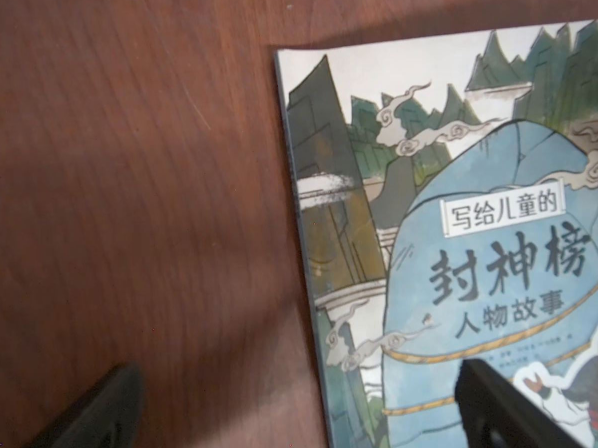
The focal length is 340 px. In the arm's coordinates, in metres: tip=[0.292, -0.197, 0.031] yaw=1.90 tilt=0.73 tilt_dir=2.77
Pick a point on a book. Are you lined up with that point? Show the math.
Book: pixel (479, 184)
Where the gripper would land if lowered vertically: (266, 333)
Gap right in the picture: about 0.091 m
Gap up in the picture: about 0.050 m
Picture right, in the arm's axes = (cos(yaw), sin(yaw)) = (cos(1.90), sin(1.90)) = (-0.323, 0.946)
Picture up, in the arm's axes = (-sin(yaw), cos(yaw)) = (-0.946, -0.323)
Move = gap right * picture right + gap up * picture up = 0.091 * (-0.323, 0.946) + 0.050 * (-0.946, -0.323) = (-0.077, 0.070) m
New position = tip + move = (0.292, -0.197) + (-0.077, 0.070) = (0.215, -0.127) m
Distance to move = sqrt((-0.077)^2 + 0.070^2) = 0.104 m
Lined up (within 0.02 m)? 0.104 >= 0.02, so no
